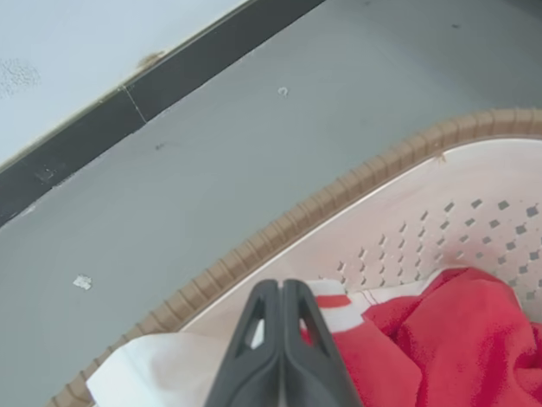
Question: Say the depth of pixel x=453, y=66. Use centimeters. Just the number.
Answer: 40.6

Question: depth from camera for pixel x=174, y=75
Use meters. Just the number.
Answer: 0.411

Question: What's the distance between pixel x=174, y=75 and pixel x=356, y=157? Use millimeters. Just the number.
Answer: 189

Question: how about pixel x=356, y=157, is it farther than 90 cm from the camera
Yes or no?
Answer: No

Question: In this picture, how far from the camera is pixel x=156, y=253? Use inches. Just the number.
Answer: 13.7

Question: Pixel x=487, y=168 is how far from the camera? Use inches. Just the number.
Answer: 7.2

